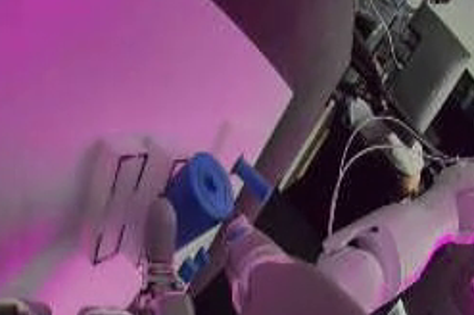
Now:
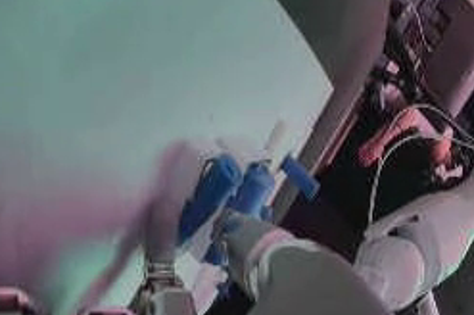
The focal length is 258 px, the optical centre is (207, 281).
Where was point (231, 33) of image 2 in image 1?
[157, 33]
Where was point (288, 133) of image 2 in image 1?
[236, 135]
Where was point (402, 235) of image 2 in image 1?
[361, 245]
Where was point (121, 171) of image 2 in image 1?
[45, 168]
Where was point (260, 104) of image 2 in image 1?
[201, 106]
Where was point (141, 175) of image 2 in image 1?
[67, 172]
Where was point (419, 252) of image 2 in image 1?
[379, 262]
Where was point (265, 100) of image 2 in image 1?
[207, 103]
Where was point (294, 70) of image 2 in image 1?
[240, 73]
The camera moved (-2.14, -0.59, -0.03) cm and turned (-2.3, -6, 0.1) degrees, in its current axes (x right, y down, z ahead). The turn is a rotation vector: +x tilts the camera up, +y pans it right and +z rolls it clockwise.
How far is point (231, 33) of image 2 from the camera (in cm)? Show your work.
Match in image 1: (157, 33)
Lens distortion: too large to triangulate
Depth ≈ 8.6 cm
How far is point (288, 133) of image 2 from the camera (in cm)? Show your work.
Match in image 1: (236, 135)
Lens distortion: too large to triangulate
Depth ≈ 22.2 cm
